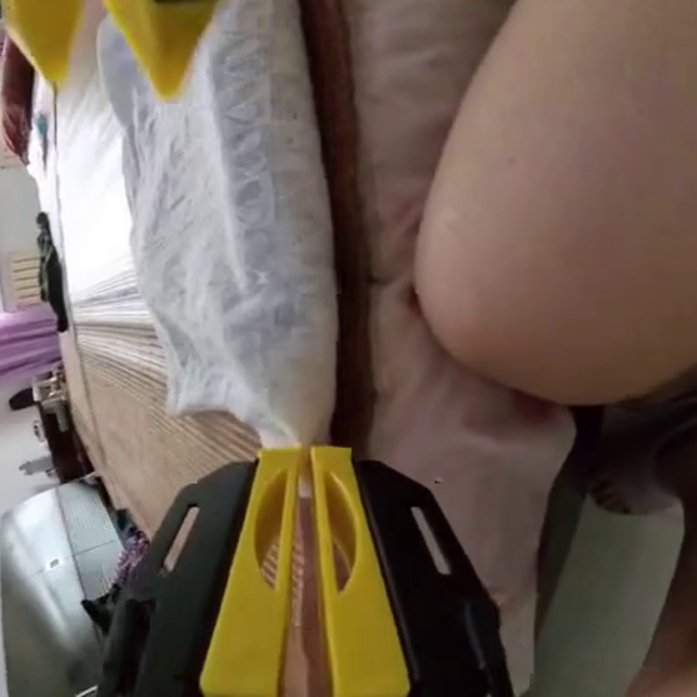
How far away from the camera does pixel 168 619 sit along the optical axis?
5.9cm

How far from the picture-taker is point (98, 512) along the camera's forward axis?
6.620ft

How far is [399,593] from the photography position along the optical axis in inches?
2.79

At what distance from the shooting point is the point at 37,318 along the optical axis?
13.878 ft

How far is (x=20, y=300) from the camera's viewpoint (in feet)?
13.864

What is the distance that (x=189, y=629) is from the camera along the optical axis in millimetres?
58

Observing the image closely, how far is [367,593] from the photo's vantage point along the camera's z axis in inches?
2.80

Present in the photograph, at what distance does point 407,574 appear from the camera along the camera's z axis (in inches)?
2.98
